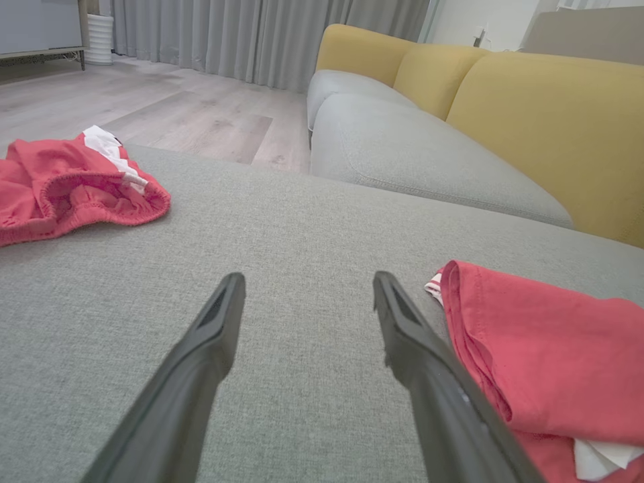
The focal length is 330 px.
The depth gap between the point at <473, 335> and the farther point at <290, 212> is 124 mm.
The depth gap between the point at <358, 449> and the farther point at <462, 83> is 1386 mm.
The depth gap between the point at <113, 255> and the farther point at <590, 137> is 573 mm.
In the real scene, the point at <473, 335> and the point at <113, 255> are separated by 262 mm, point to point.
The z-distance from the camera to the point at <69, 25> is 2129 mm.
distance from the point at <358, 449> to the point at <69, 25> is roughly 3058 mm
